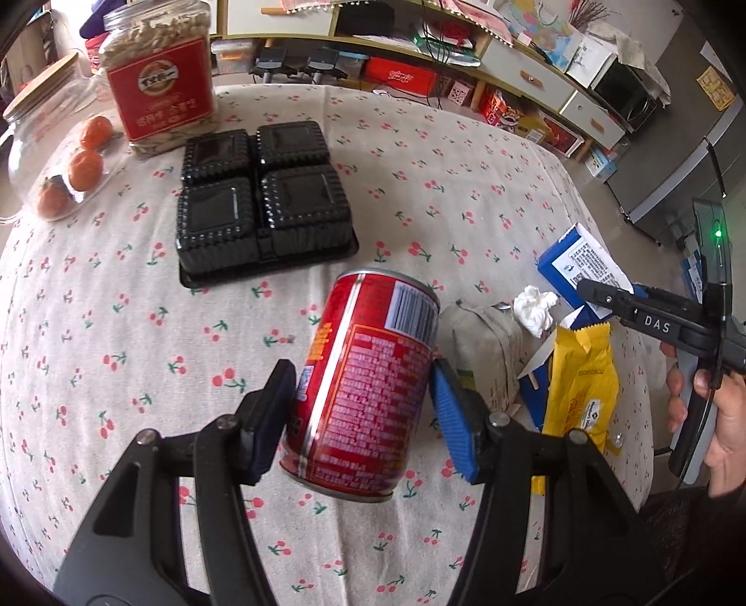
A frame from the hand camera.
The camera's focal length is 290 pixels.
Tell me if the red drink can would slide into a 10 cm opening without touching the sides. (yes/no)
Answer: Yes.
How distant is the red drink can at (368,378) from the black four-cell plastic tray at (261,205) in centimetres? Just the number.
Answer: 11.2
